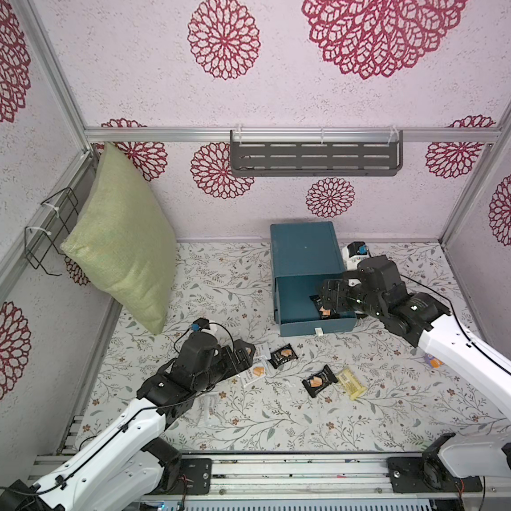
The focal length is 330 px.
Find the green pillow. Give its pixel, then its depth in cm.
(132, 263), 85.9 cm
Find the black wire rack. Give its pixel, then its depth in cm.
(44, 245), 77.0 cm
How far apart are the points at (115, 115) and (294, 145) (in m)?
0.506
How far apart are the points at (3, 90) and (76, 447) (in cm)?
81.0
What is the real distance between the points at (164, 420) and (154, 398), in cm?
4.0
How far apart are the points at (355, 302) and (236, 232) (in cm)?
70.1
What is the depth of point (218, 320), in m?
1.032
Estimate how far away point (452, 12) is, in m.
0.752
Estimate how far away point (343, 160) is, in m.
0.953
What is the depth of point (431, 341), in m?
0.519
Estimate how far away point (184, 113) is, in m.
0.920
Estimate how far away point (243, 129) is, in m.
0.943
